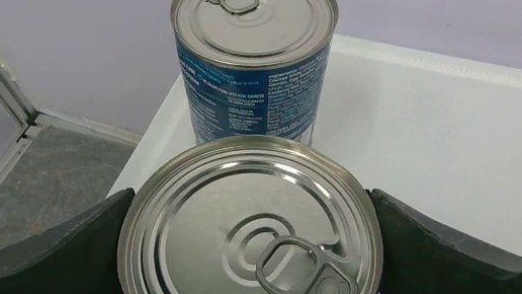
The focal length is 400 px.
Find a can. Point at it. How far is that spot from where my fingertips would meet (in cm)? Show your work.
Where the fingertips would meet: pixel (248, 201), depth ~ 14.9 cm
Can: pixel (250, 251), depth ~ 11.7 cm
Forward = object depth - fingertip depth = 11.7 - 14.9 = -3.2 cm
Right of the fingertips ~ 0.1 cm
Down from the fingertips ~ 1.1 cm
Straight-line distance = sqrt(forward**2 + right**2 + down**2) = sqrt((-3.2)**2 + 0.1**2 + 1.1**2) = 3.4 cm
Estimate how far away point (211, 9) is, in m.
0.208
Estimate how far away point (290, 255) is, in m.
0.115
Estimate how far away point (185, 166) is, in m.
0.130
